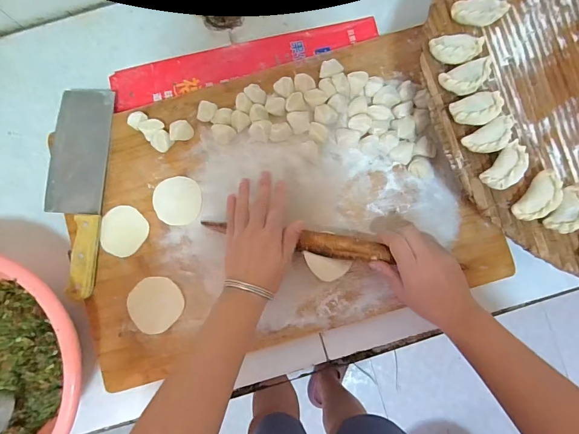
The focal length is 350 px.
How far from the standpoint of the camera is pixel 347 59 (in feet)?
1.60

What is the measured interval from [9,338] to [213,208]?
11.69 inches

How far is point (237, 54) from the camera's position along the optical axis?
1.701ft

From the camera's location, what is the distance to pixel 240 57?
518mm

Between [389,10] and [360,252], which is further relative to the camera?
[389,10]

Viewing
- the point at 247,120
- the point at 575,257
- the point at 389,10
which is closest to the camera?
the point at 575,257

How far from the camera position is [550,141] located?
0.38 m

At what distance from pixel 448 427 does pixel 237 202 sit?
3.766 ft

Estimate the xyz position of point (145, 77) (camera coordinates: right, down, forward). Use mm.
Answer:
(-214, -208, 515)

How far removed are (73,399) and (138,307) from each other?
0.12m

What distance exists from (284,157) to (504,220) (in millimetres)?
274

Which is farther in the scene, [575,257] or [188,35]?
[188,35]

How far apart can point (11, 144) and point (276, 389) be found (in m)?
0.74

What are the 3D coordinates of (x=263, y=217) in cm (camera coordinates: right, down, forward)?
(-3.1, 0.1, 41.7)

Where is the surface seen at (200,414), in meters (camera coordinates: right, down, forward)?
(-0.077, 0.172, 0.303)

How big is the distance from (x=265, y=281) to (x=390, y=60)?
0.35 m

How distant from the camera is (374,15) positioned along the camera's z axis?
0.52 m

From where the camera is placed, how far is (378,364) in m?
1.17

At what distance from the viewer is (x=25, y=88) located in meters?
0.52

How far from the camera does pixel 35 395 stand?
458 mm

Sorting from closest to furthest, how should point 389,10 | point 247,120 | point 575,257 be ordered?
point 575,257 → point 247,120 → point 389,10

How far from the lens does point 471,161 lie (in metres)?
0.37

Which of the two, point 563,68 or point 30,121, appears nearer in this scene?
point 563,68
